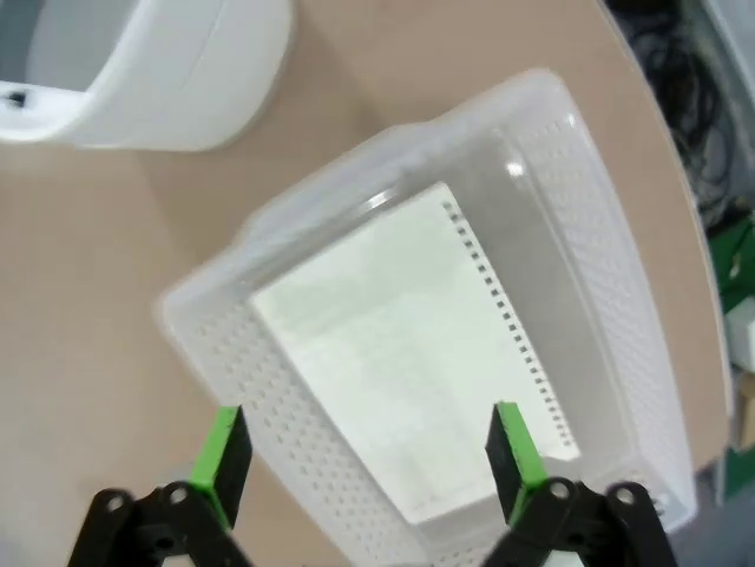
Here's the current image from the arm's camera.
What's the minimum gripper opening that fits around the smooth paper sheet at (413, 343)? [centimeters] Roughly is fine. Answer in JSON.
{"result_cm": 14}
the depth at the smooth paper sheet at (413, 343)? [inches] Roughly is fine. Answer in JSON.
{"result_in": 10}
